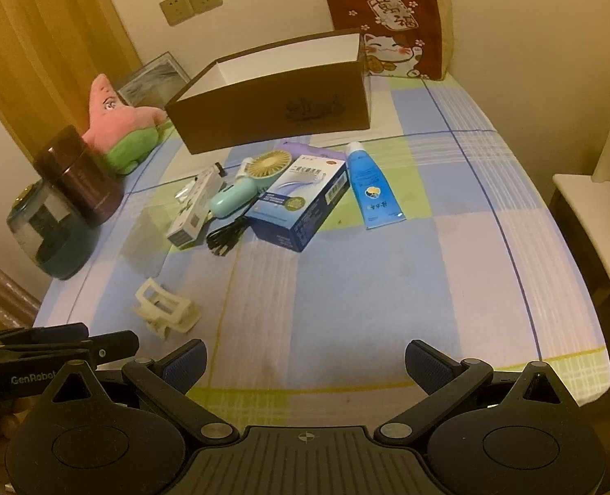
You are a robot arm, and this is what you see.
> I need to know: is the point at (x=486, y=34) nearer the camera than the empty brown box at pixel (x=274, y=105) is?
No
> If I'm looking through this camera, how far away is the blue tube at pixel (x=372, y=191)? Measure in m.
Close to 0.352 m.
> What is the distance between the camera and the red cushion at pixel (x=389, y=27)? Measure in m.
Depth: 0.481 m.
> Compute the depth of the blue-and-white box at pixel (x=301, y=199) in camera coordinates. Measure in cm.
32.5 cm, roughly.
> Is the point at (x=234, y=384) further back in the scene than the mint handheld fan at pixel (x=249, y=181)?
No
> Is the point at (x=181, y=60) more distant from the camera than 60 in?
No
